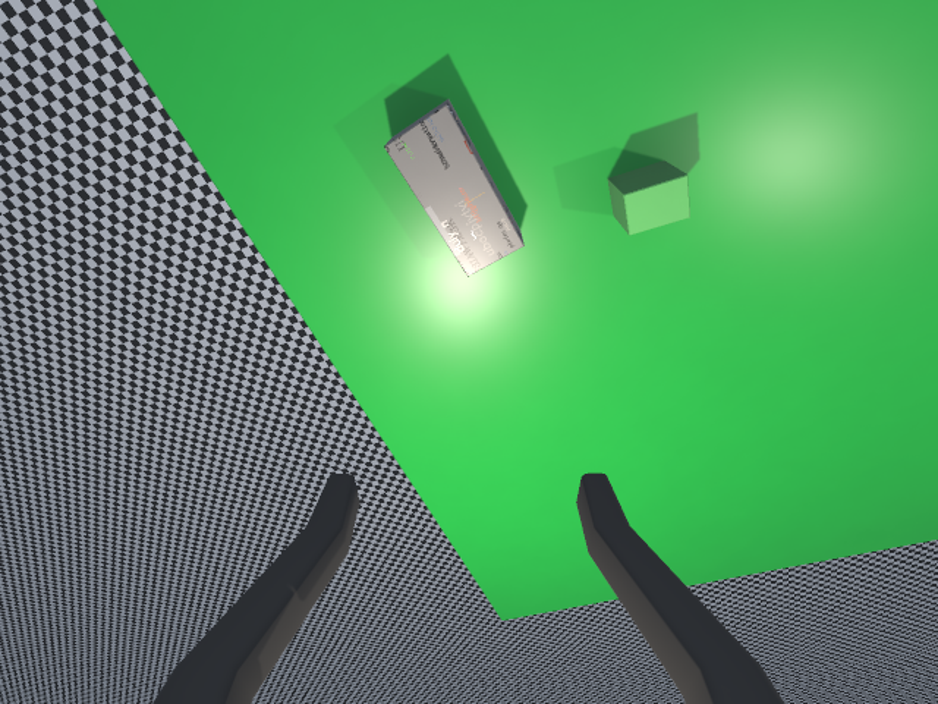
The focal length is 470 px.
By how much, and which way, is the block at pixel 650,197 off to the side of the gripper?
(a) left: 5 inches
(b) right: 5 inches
(b) right: 5 inches

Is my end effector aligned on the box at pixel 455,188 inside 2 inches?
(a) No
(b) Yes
(b) Yes

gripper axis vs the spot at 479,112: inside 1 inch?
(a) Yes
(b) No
(b) No

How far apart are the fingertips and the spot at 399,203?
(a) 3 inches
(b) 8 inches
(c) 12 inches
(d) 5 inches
(c) 12 inches

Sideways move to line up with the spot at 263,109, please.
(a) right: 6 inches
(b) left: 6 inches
(b) left: 6 inches

